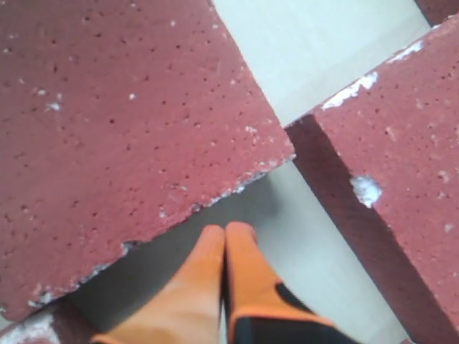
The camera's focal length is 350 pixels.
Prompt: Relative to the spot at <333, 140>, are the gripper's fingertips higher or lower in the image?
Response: lower

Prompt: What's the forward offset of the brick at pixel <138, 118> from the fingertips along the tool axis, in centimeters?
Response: 2.9cm

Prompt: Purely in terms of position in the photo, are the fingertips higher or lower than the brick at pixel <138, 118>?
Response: lower

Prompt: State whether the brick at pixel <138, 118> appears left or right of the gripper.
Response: left

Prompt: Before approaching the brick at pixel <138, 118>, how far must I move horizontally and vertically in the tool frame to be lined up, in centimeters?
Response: left 3.3cm, then up 3.9cm

